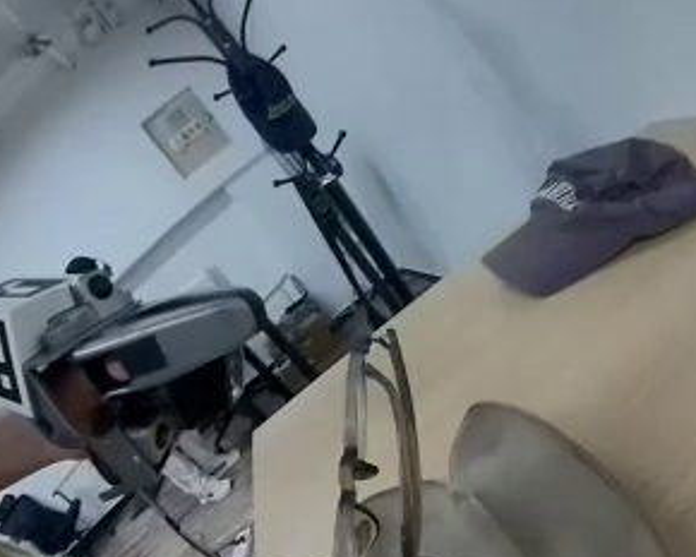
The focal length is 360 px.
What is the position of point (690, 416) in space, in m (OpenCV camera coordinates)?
(0.216, 0.073, 0.163)

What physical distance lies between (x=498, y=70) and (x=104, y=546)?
192.53 inches

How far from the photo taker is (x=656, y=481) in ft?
0.479

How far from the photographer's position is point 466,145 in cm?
159.4

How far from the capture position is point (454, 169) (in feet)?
5.976

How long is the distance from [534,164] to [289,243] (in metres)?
2.550

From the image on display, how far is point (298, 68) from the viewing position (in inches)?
100.57

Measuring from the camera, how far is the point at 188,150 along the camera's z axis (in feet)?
10.707

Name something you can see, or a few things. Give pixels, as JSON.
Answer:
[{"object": "folded thin-framed glasses", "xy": [382, 440]}, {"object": "open case", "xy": [560, 486]}]

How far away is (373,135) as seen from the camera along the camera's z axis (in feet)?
7.791

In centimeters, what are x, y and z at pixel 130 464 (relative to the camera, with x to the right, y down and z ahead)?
(-14.5, 11.3, 19.7)

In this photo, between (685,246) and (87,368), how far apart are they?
51.4 centimetres

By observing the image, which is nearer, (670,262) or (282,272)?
(670,262)

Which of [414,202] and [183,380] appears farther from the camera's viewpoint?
[414,202]

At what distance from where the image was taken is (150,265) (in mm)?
3272

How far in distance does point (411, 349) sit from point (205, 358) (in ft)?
1.099

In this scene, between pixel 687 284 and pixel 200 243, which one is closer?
pixel 687 284

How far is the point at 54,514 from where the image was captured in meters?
2.578
